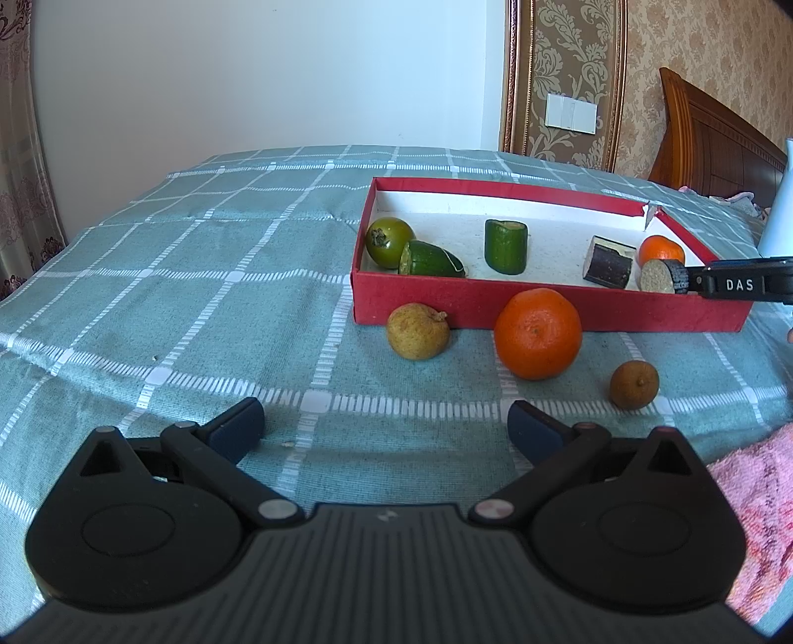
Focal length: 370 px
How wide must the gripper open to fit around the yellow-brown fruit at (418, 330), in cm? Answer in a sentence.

The estimated width of the yellow-brown fruit at (418, 330) is 3.1 cm.

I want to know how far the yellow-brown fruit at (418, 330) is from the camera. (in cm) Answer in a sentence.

Along the camera's viewing axis, the yellow-brown fruit at (418, 330) is 17.1 cm out.

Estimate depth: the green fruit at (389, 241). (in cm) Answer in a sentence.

The z-distance from the camera to the green fruit at (389, 241) is 23.2 cm.

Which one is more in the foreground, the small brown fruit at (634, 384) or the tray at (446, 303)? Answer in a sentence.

Comparing the small brown fruit at (634, 384) and the tray at (446, 303), the smaller distance from the camera belongs to the small brown fruit.

